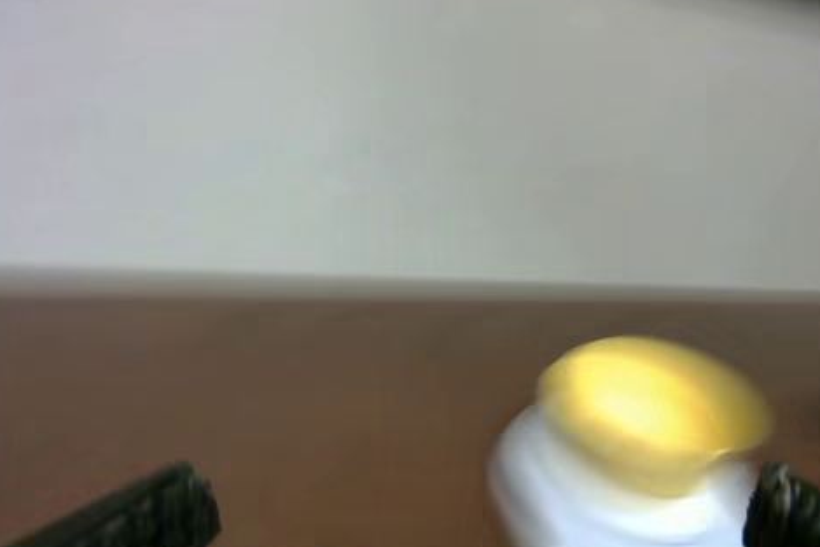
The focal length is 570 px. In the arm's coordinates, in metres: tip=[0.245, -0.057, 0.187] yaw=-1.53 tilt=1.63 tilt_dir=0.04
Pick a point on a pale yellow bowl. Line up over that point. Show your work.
Pale yellow bowl: at (651, 406)
Where the gripper would land: below the image
Offset right in the image: about 0.140 m
Offset up in the image: about 0.267 m
Image right, in the arm's axes = (cos(yaw), sin(yaw)) = (cos(-1.53), sin(-1.53)) = (0.041, -0.999)
Image up, in the arm's axes = (-sin(yaw), cos(yaw)) = (0.999, 0.041)
Move = offset right * image right + offset up * image up = 0.140 * (0.041, -0.999) + 0.267 * (0.999, 0.041) = (0.272, -0.129) m
Goal = tip + move = (0.245, -0.057) + (0.272, -0.129) = (0.517, -0.186) m
Length of the move = sqrt(0.272^2 + (-0.129)^2) = 0.301 m
Lined up before the move (within 0.02 m)? 0.301 >= 0.02, so no
